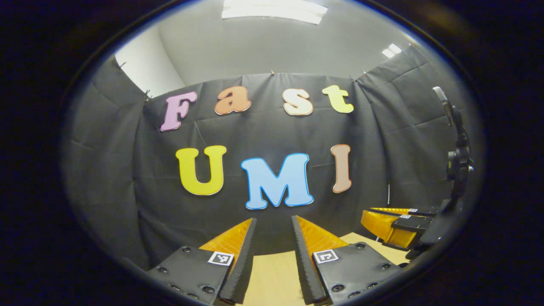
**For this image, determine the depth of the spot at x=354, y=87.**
0.75 metres

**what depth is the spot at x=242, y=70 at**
2.39 metres

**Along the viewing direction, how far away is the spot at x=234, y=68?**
2.33 metres

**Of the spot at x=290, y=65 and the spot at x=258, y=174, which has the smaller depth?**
the spot at x=258, y=174

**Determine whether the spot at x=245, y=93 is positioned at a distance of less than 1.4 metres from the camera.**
yes

